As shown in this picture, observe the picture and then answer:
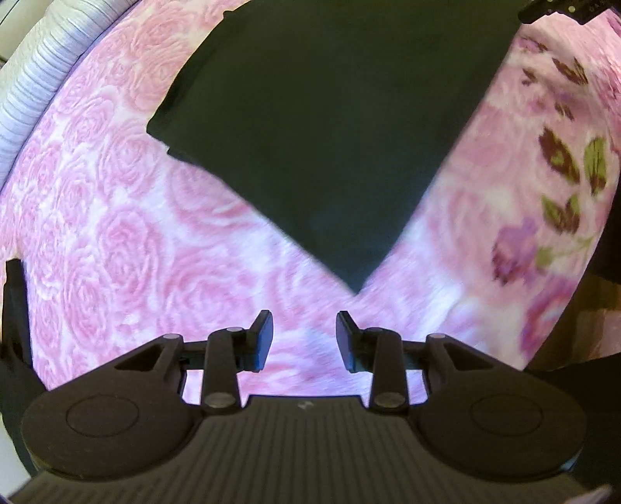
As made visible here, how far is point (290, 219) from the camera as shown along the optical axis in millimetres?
217

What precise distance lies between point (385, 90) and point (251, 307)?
0.21 metres

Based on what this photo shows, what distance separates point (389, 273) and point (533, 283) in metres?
0.12

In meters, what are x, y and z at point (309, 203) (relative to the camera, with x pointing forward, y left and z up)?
(0.215, -0.001, 0.040)

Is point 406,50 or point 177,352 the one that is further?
point 406,50

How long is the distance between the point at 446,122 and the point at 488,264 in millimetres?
117

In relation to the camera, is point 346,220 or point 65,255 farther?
point 65,255

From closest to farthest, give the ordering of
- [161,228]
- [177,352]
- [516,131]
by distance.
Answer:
[177,352]
[516,131]
[161,228]

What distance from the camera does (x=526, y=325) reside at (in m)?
0.17

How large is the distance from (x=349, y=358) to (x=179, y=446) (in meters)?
0.07

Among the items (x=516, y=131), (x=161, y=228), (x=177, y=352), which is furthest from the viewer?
(x=161, y=228)

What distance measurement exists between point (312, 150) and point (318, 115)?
0.03m

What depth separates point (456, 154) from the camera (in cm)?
19.3

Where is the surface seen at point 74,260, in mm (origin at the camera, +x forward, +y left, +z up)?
(275, 294, -5)

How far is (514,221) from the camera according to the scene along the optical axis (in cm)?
17.7

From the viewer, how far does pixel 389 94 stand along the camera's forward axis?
0.21 metres

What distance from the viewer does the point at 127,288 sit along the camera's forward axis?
0.813ft

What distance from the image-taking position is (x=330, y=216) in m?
0.21

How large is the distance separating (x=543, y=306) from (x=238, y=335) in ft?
0.70

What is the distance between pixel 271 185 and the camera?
0.22 meters

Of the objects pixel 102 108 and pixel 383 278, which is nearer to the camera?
pixel 383 278

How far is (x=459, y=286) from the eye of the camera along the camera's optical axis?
18.2 cm

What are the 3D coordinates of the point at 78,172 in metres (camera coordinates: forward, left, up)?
(0.294, 0.318, 0.117)
